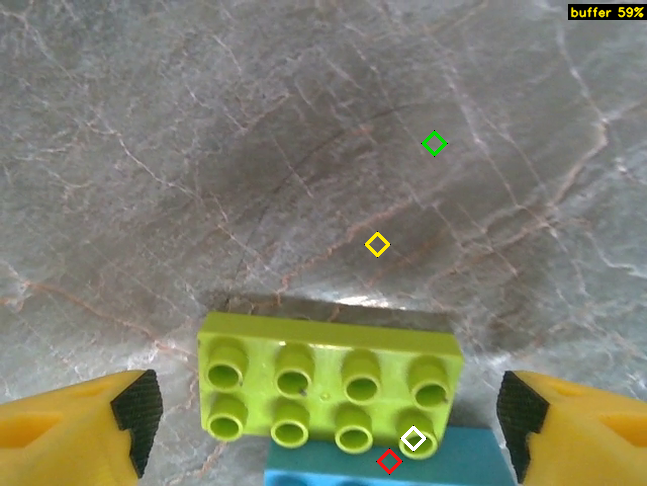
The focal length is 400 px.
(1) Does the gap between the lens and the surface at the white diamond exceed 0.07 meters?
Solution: yes
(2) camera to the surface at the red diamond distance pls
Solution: approx. 0.101 meters
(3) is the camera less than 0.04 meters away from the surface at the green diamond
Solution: no
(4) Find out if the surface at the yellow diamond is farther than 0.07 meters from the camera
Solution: yes
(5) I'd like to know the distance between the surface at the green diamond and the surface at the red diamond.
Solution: approx. 0.079 meters
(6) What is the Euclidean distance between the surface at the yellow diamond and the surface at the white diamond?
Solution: approx. 0.052 meters
